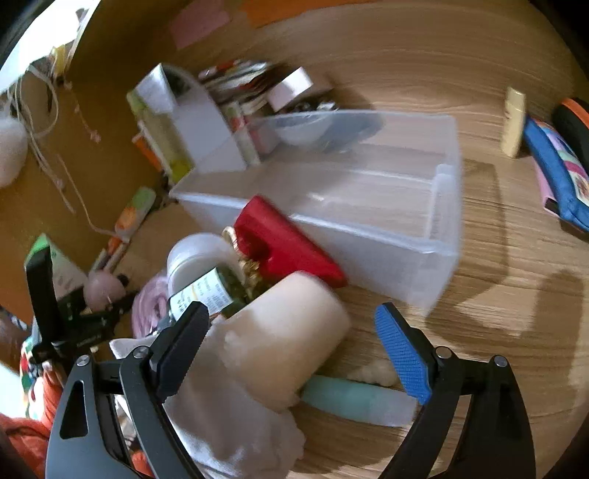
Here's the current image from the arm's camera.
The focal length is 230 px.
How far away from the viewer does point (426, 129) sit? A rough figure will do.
17 centimetres, roughly.

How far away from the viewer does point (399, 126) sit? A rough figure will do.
18 centimetres, roughly.

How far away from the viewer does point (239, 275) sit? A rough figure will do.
17 centimetres, roughly.

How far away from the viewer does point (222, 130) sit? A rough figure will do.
29 centimetres, roughly.

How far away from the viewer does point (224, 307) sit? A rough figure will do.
14 centimetres, roughly.

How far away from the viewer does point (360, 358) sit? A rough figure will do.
13 centimetres, roughly.

